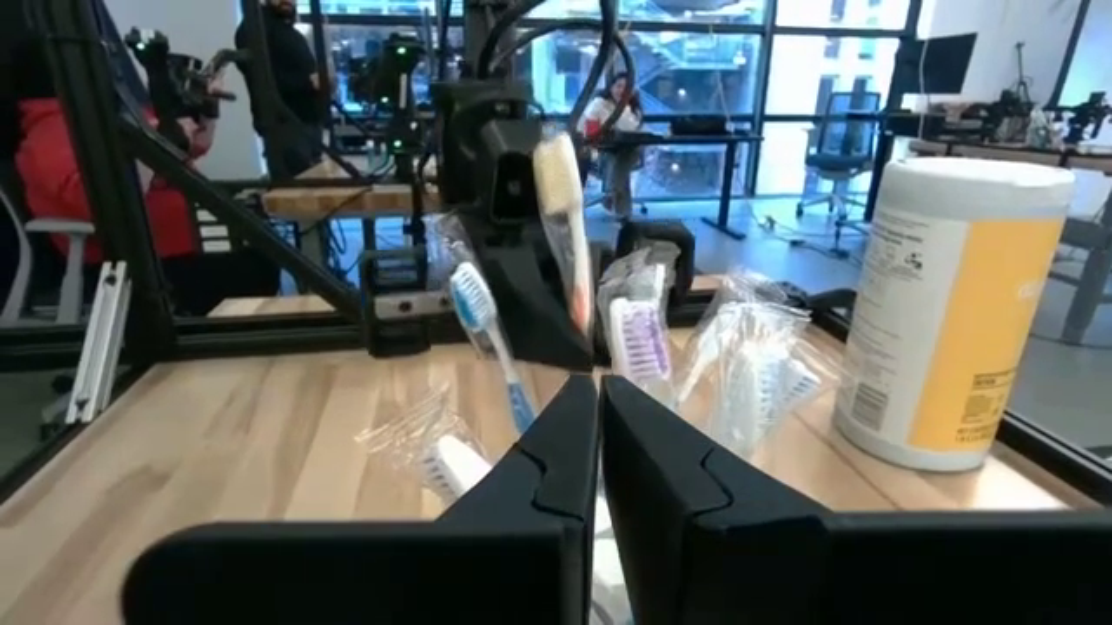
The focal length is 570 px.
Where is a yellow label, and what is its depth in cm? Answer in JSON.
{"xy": [1010, 245], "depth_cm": 34.6}
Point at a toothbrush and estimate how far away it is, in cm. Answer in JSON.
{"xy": [473, 297], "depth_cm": 27.0}
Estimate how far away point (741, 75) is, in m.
4.482
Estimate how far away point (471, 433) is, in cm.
45.5
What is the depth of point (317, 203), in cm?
149.3
